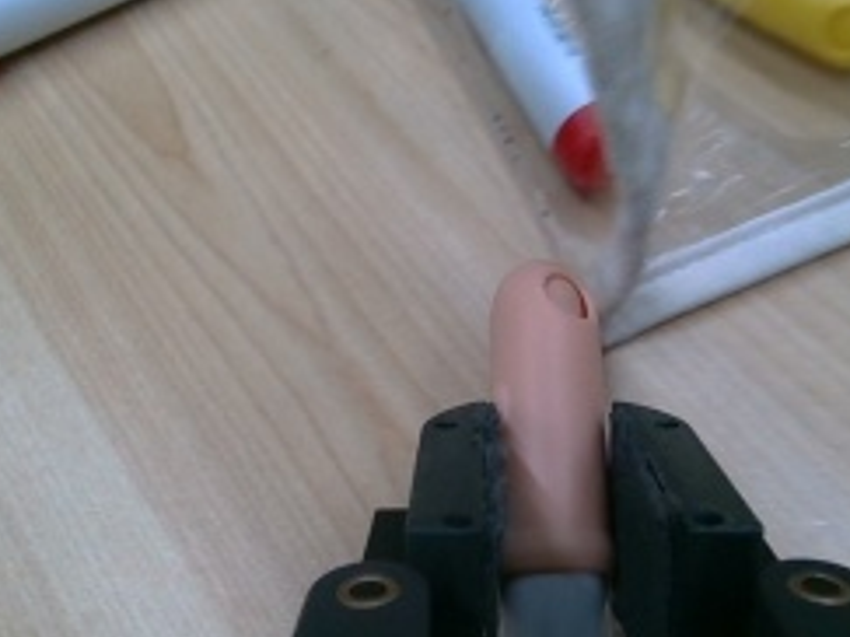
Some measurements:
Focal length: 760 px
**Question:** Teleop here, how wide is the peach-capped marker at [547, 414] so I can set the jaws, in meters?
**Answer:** 0.013 m

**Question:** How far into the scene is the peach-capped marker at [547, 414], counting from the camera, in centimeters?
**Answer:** 9.6 cm

